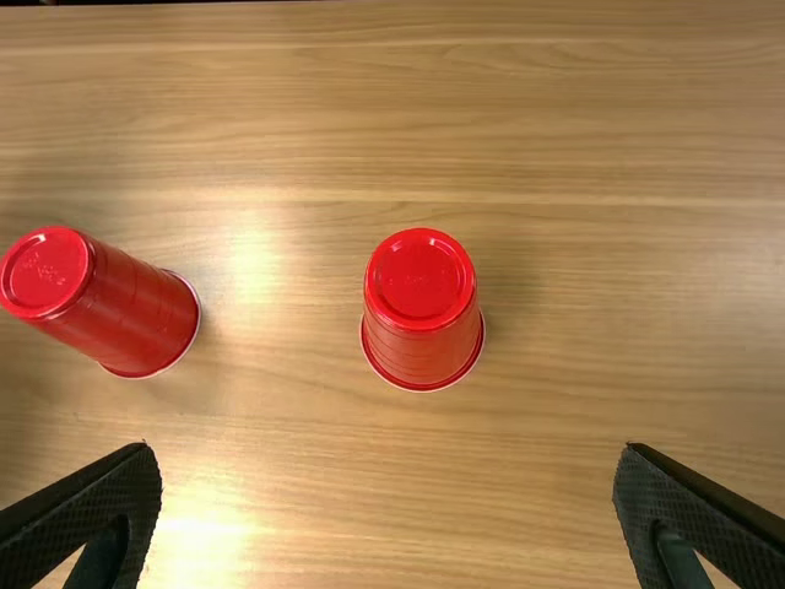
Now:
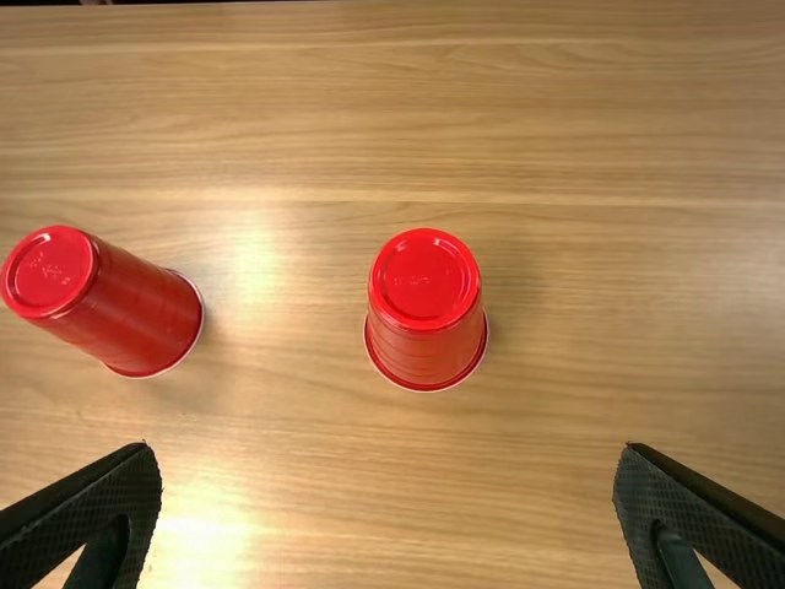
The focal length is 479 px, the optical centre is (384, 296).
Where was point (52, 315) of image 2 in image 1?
[47, 316]
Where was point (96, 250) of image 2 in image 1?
[91, 251]
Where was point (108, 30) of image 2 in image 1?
[105, 30]
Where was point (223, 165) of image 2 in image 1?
[220, 165]
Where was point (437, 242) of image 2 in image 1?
[432, 242]
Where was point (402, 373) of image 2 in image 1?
[399, 373]
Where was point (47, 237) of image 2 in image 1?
[42, 238]
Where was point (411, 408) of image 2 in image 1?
[408, 407]
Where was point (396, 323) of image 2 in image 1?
[392, 323]
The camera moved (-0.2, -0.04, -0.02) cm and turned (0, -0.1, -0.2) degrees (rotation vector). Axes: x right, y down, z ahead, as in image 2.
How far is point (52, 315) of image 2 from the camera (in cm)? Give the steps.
Match in image 1: (47, 316)
Lens distortion: small
Corrected for the turn = (47, 316) rotated by (0, 0.1, 0.2) degrees = (48, 315)
Shift in x = 48 - 52 = -4 px, too small to triangulate
Depth by eye ≈ 28.4 cm
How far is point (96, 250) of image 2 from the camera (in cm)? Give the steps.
Match in image 1: (91, 251)
Lens distortion: small
Corrected for the turn = (91, 251) rotated by (0, 0.1, 0.2) degrees = (92, 250)
Shift in x = 92 - 96 = -4 px, too small to triangulate
Depth by eye ≈ 29.6 cm
